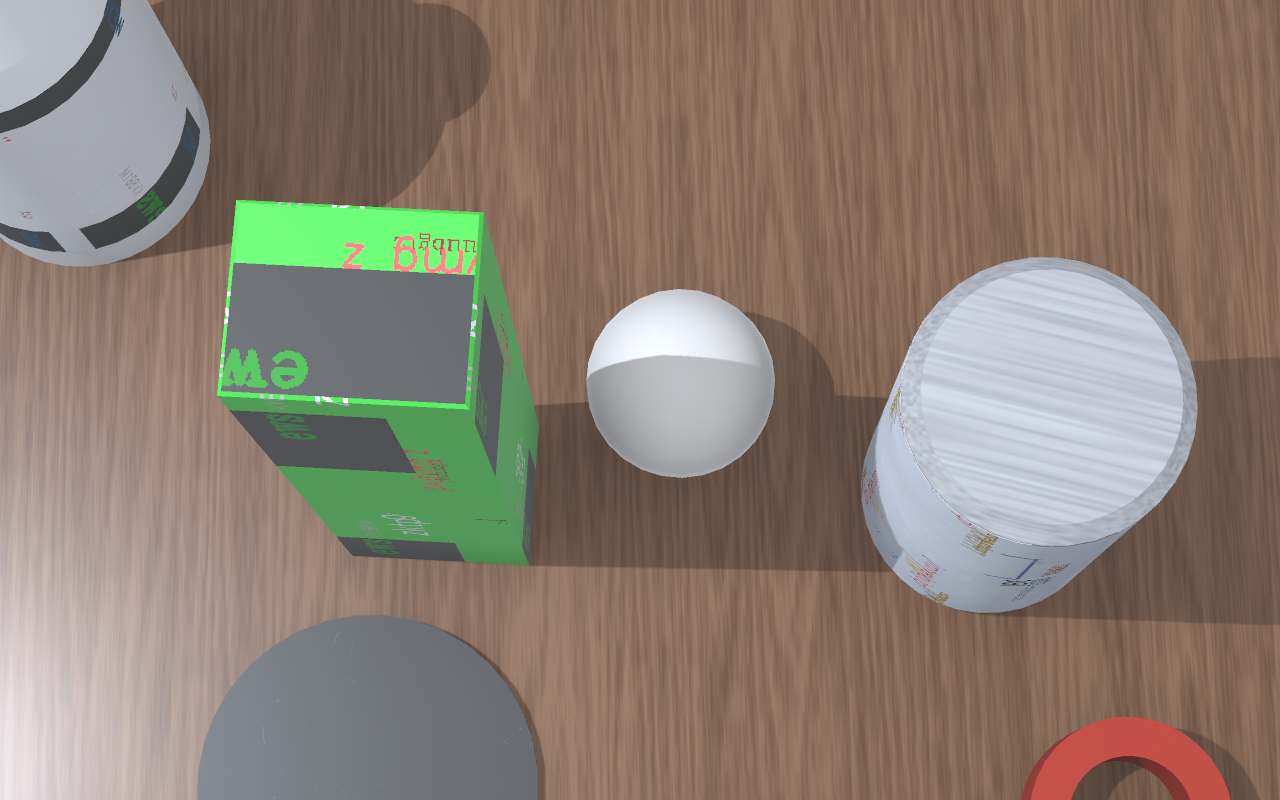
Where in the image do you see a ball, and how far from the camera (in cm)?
(680,383), 60.5 cm

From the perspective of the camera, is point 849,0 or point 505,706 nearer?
point 505,706

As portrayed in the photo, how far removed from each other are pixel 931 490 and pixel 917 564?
0.078 metres

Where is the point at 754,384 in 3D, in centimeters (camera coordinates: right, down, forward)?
(2.9, -0.4, 61.4)

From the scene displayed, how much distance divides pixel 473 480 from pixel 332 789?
0.465 ft

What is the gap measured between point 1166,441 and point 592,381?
0.525 feet

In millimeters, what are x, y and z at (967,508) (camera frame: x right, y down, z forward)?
(72, 24, 526)

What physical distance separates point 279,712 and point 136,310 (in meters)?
0.120

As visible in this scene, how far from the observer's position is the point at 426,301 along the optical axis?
0.455 meters

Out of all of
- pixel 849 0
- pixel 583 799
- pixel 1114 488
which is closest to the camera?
pixel 1114 488

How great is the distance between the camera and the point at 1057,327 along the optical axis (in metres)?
0.532

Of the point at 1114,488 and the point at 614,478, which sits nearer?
the point at 1114,488

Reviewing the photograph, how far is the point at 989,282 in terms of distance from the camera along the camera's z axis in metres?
0.535

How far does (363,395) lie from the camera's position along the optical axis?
1.482ft

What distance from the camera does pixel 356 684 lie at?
25.00 inches

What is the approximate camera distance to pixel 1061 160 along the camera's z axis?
0.668m

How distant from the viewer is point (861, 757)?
0.633 meters

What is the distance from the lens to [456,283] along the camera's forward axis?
456 mm

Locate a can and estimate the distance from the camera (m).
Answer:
(1026, 433), 0.527 m
